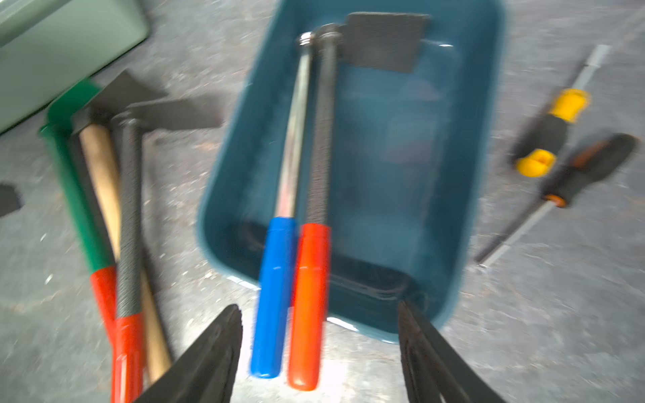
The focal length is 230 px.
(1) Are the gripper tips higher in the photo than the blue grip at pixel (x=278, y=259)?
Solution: No.
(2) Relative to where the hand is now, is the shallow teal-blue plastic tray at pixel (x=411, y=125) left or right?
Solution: Right.
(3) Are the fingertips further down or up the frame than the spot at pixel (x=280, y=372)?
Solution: Up.
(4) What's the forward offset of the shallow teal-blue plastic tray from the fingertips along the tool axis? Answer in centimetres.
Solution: Roughly 23.6 centimetres.
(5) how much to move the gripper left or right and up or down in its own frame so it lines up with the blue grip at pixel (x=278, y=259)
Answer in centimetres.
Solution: Left: 3.4 centimetres, down: 4.1 centimetres.
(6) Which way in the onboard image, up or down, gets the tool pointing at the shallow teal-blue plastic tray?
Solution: Up.
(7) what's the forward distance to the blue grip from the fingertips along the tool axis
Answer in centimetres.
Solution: Roughly 8.5 centimetres.
